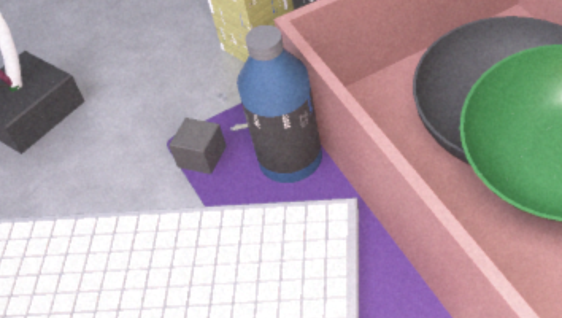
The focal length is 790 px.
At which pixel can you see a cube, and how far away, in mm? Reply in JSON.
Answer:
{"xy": [197, 145], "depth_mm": 766}

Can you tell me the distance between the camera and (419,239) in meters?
0.64

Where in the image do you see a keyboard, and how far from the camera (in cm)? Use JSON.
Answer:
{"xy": [150, 280], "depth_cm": 70.3}

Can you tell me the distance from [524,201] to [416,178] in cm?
10.1

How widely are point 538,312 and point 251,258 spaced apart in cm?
24.7

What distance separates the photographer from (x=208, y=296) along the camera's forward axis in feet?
2.24

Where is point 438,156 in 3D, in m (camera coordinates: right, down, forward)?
(0.152, -0.002, 0.754)

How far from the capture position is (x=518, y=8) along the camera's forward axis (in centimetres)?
86.9

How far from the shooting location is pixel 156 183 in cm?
79.5

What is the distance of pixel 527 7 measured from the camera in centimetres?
85.7

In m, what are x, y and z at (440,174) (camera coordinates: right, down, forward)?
(0.151, 0.015, 0.741)

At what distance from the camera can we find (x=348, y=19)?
76.7 centimetres

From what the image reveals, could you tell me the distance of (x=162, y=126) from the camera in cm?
84.2

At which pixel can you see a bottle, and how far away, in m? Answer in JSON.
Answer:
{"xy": [278, 108], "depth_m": 0.686}

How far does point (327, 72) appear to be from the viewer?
68.3 cm
